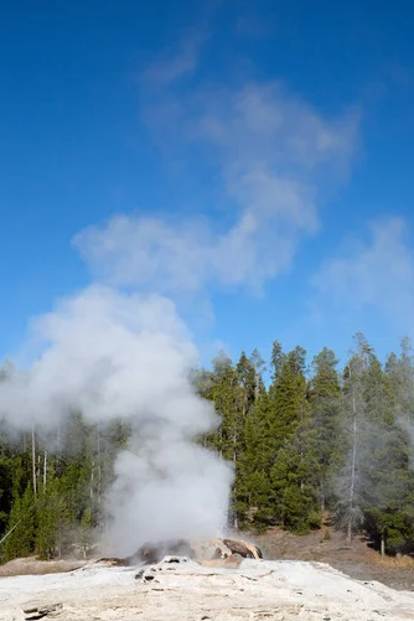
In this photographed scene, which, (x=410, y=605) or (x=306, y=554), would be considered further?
(x=306, y=554)

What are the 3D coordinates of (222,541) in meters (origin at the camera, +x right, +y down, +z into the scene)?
(0.61, 9.15, 25.57)

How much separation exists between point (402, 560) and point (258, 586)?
23.3 metres

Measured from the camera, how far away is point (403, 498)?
39874 mm

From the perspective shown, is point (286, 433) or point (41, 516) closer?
point (41, 516)

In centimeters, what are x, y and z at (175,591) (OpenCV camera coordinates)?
(-95, 844, 1933)

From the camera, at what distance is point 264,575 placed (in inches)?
833

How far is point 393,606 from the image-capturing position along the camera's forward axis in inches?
786

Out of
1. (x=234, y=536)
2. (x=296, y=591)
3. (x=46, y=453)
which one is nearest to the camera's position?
(x=296, y=591)

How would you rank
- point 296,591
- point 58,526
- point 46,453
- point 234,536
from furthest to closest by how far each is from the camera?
point 46,453 > point 58,526 > point 234,536 > point 296,591

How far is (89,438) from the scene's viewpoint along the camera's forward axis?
48666 millimetres

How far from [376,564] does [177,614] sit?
944 inches

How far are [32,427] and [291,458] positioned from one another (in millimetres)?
21148

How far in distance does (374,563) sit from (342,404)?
565 inches

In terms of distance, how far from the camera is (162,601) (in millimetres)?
18751

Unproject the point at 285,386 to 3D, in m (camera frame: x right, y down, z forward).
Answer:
(8.02, 7.76, 65.95)

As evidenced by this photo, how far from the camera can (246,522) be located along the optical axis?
53200mm

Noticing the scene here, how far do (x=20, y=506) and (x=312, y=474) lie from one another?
2273 centimetres

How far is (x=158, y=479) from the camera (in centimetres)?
3146

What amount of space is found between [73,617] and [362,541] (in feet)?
104

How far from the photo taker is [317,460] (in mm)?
53031

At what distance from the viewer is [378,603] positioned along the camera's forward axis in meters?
20.1

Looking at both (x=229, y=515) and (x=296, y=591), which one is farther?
(x=229, y=515)
